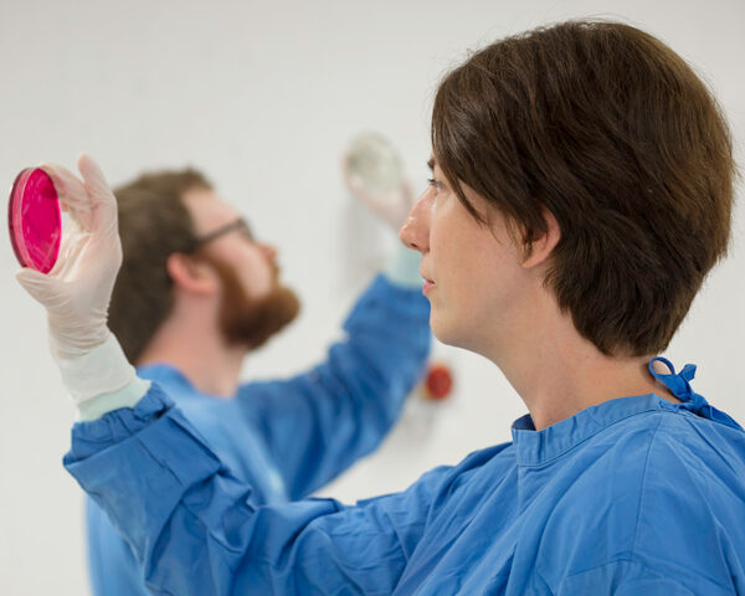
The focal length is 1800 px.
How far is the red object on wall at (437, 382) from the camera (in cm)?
225.3
